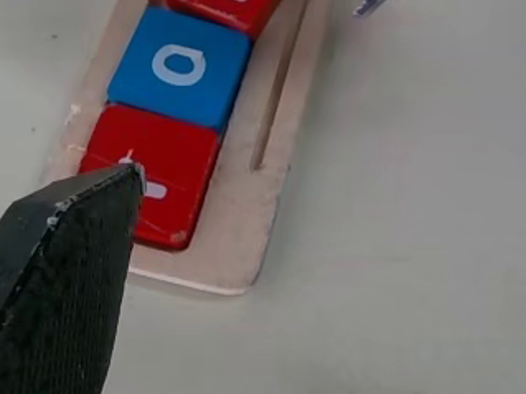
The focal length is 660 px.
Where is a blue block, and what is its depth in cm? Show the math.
Position in the image: (182, 65)
Edges: (125, 51), (238, 84)
Apparent size = sqrt((238 - 125)^2 + (84 - 51)^2) = 118 px
Actual size ≈ 3.2 cm
Distance = focal length * actual size / apparent size = 660 * 3.2 / 118 = 17.9 cm
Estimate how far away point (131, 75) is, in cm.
17.4
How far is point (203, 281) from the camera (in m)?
0.159
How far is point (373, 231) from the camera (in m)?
0.171
